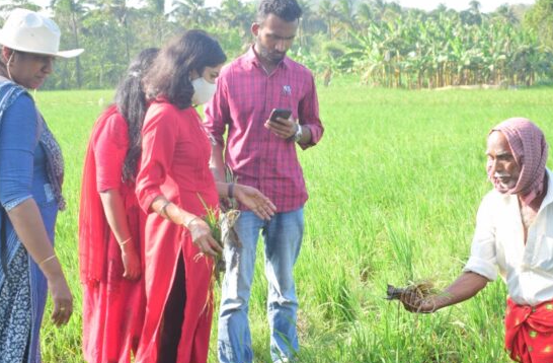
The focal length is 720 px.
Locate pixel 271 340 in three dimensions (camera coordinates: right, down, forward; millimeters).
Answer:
(-19, 662, 3001)

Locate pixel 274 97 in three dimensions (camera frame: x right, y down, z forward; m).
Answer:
(-0.01, -0.35, 3.04)

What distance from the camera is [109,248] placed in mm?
2568

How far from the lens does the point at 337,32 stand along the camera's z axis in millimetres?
64047

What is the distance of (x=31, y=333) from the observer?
7.04ft

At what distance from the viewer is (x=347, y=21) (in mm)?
63725

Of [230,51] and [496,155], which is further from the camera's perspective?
[230,51]

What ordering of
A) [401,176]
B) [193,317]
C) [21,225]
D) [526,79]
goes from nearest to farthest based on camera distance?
[21,225] → [193,317] → [401,176] → [526,79]

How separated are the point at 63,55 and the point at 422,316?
5.49ft

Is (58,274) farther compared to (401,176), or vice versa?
(401,176)

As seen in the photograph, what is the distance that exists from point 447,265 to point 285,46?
5.91 feet

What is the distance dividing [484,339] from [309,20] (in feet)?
226

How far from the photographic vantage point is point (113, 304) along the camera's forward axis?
8.40 feet

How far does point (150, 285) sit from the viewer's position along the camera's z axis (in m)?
2.46

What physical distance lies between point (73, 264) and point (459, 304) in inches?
97.7

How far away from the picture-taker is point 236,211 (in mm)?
2475

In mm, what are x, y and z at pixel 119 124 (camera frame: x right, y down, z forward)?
(-546, -198, 2533)

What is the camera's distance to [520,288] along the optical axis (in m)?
2.17

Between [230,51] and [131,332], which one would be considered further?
[230,51]

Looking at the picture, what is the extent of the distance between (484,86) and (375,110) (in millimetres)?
13014

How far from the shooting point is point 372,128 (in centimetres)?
1269

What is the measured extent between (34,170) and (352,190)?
14.7 feet

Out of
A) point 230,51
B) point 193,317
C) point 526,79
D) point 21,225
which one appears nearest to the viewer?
point 21,225
